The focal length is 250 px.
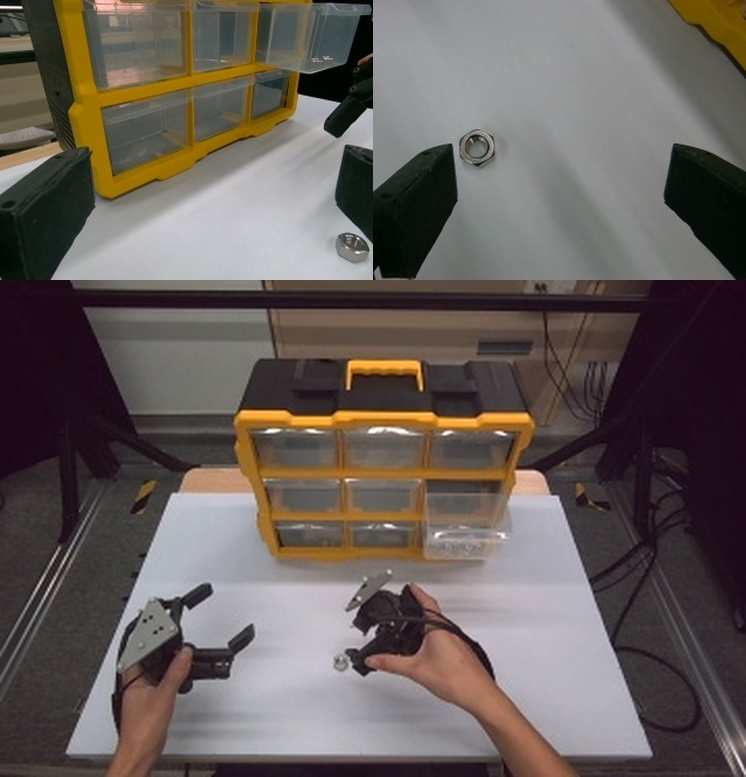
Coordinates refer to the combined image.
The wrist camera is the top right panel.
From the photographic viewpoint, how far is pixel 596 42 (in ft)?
0.647

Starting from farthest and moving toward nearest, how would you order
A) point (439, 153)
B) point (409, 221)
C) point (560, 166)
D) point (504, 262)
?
point (560, 166) → point (504, 262) → point (439, 153) → point (409, 221)

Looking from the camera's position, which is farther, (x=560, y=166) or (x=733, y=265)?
(x=560, y=166)

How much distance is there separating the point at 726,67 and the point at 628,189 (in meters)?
0.131

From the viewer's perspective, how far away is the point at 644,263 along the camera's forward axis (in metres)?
0.162

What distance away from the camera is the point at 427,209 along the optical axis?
0.074m

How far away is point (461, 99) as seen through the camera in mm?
167

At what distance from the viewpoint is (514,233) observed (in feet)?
0.500

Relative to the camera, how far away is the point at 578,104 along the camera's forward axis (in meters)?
0.182

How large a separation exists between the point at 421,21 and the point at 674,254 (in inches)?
9.31

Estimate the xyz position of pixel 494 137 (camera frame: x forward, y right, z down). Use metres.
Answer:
(0.165, -0.043, -0.002)

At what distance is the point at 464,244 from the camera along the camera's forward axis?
14.6cm

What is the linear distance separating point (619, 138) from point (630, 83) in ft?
0.144

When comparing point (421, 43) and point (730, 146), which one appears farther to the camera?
point (730, 146)

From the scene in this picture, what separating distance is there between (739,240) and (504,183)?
121mm

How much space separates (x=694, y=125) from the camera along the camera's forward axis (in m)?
0.193

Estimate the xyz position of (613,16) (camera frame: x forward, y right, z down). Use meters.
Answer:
(0.206, 0.043, -0.098)
